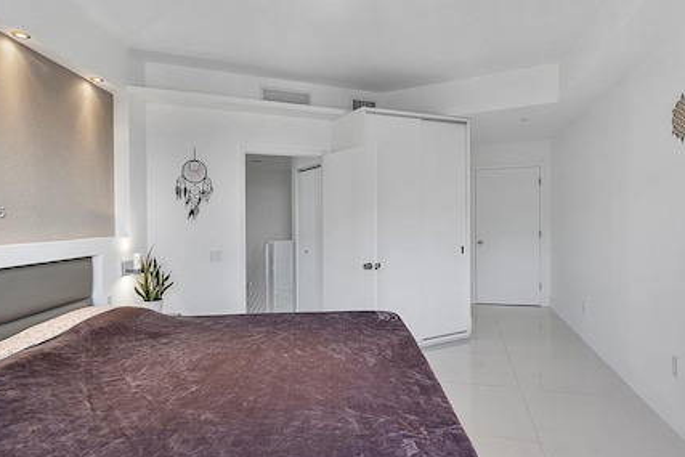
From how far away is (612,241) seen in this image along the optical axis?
323 cm

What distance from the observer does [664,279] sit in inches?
97.8

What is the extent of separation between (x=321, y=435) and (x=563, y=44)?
3284mm

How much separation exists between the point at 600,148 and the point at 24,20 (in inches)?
162

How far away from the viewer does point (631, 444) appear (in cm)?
224

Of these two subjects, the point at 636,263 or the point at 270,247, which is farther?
the point at 270,247

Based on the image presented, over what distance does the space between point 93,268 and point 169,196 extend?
3.14ft

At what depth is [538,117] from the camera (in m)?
3.96

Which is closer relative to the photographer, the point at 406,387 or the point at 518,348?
the point at 406,387

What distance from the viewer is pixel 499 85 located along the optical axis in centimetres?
363

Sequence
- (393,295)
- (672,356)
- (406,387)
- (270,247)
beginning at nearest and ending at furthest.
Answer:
1. (406,387)
2. (672,356)
3. (393,295)
4. (270,247)

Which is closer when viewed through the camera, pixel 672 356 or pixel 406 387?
pixel 406 387

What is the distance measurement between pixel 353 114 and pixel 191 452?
3010mm

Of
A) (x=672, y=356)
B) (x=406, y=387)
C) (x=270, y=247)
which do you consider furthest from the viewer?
(x=270, y=247)

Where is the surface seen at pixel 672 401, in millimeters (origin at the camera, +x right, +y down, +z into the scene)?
(1888, 992, 2423)

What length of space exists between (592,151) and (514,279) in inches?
85.2

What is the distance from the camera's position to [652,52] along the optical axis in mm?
2539

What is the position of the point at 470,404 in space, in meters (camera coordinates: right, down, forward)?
(0.82, 1.14, 2.63)

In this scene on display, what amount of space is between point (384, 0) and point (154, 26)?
1561mm

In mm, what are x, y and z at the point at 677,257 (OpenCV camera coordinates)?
(1887, 156, 2354)

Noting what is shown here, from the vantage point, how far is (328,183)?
11.9 ft

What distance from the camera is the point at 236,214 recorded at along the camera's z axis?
11.3ft

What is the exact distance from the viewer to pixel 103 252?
8.13 feet
